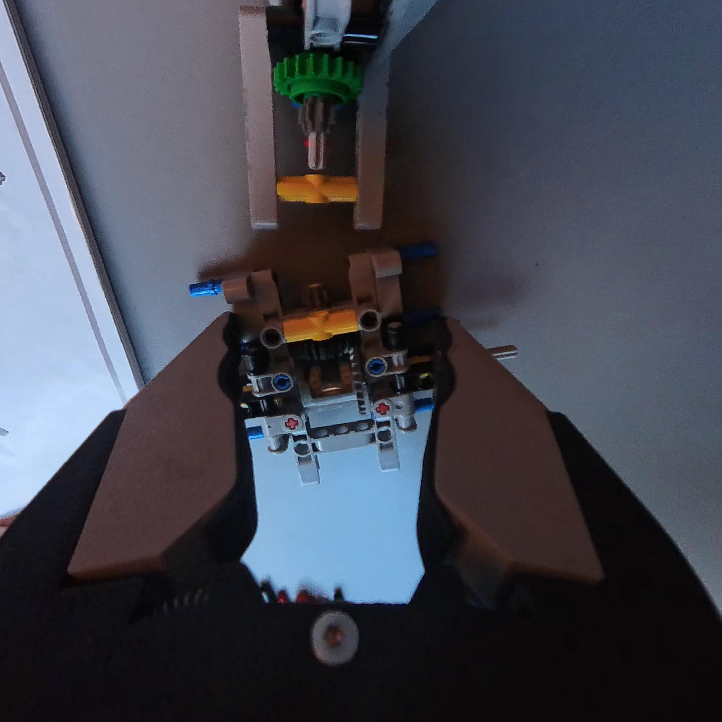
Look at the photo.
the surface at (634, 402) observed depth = 18.3 cm.
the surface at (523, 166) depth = 13.8 cm.
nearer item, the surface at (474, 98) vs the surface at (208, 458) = The surface at (208, 458).
